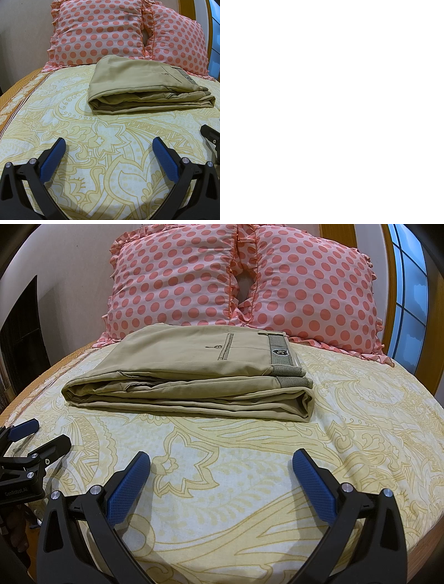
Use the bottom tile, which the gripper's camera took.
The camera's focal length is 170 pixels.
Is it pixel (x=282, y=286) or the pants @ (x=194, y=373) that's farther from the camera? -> Pixel (x=282, y=286) lies farther out.
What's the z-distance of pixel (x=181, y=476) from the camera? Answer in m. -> It's about 0.100 m away.
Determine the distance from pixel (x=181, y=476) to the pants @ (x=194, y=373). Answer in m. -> roughly 0.076 m
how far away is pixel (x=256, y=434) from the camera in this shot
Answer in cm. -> About 12.6 cm.
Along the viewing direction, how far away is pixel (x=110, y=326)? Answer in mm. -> 414 mm from the camera.
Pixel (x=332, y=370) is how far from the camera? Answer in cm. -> Estimated at 23.5 cm.
